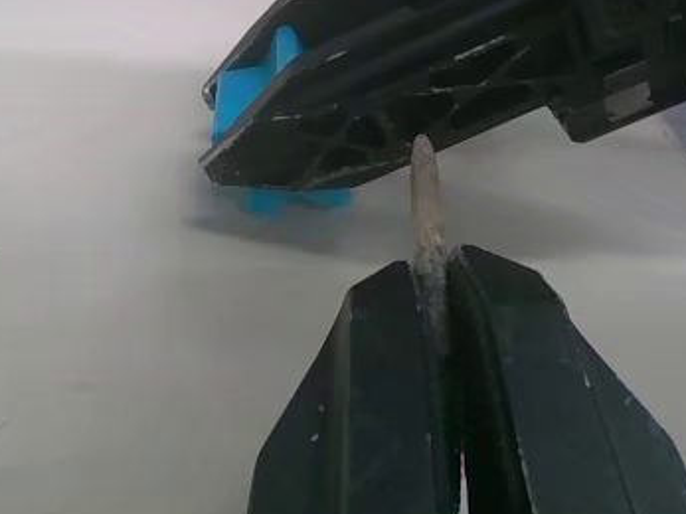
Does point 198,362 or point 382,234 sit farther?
point 382,234

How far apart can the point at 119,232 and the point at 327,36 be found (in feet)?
0.202

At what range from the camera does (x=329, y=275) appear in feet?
0.524

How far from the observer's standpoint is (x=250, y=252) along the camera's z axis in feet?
0.534

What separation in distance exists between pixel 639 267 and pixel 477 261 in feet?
0.333

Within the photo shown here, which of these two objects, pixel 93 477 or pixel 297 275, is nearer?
pixel 93 477

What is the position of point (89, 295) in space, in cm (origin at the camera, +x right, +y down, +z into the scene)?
(-4.8, 0.7, 15.0)

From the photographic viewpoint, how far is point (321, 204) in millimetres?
176

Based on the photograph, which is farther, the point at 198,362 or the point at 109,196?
the point at 109,196

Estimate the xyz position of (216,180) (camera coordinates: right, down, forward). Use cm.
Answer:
(-2.6, -1.6, 16.2)

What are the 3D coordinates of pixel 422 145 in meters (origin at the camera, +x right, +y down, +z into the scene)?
(0.013, -0.018, 0.128)

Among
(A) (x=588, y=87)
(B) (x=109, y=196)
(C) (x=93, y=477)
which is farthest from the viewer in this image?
(B) (x=109, y=196)

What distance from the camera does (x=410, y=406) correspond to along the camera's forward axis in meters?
0.066

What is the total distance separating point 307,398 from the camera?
7.2 cm

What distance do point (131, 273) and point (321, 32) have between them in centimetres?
6.6

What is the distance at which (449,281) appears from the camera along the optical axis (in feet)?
0.298

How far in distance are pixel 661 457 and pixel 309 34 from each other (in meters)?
0.130

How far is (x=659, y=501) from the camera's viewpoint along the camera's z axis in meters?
0.061

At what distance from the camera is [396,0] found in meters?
0.169

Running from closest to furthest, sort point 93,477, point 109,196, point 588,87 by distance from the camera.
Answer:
point 93,477 → point 588,87 → point 109,196

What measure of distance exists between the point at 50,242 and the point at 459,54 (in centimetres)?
8.9

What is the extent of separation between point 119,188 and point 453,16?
83 mm

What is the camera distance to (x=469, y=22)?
134 mm
